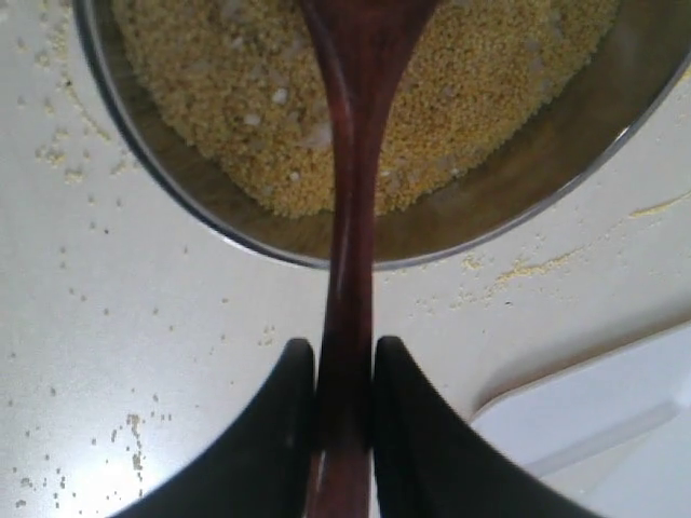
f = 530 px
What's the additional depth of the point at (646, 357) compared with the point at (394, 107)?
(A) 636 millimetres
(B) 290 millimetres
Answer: (B) 290 millimetres
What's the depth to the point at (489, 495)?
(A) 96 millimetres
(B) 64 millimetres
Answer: (B) 64 millimetres
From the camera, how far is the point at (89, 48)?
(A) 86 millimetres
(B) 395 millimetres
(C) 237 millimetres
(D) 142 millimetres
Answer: (A) 86 millimetres
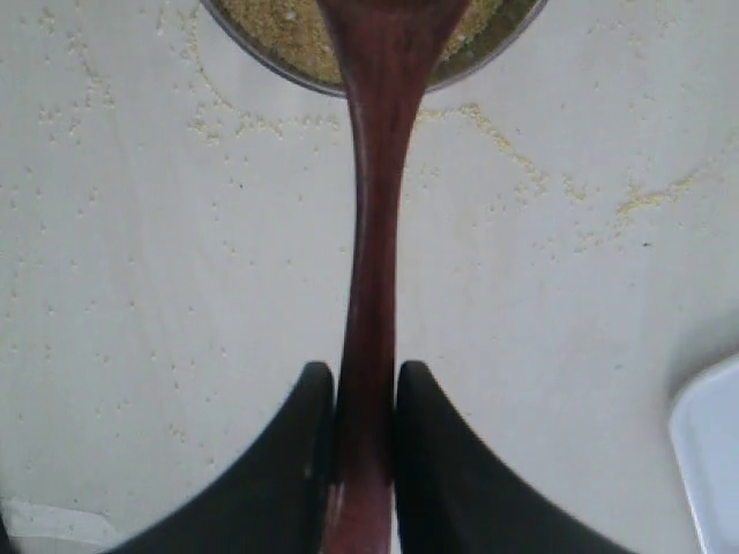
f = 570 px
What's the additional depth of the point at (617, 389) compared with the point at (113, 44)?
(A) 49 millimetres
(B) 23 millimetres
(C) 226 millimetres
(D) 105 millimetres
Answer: (D) 105 millimetres
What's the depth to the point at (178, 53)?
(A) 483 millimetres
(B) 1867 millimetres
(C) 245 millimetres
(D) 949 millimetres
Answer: (C) 245 millimetres
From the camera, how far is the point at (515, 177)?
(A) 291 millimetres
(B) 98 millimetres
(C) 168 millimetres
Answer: (A) 291 millimetres
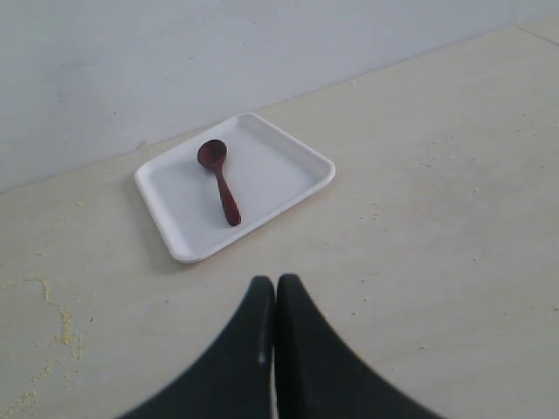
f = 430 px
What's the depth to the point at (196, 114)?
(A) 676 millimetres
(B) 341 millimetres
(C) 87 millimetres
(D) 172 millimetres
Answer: (A) 676 millimetres
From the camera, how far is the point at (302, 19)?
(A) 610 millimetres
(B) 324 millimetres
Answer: (A) 610 millimetres
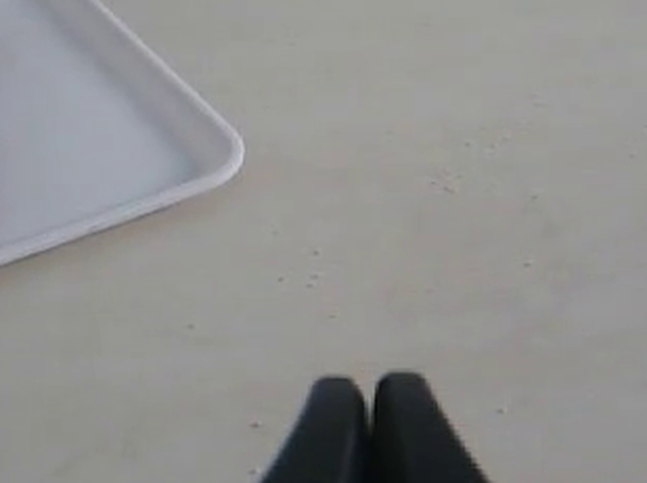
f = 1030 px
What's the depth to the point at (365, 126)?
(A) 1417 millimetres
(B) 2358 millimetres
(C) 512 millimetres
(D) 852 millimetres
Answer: (C) 512 millimetres
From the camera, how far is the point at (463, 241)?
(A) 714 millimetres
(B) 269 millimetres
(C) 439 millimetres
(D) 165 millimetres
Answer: (C) 439 millimetres
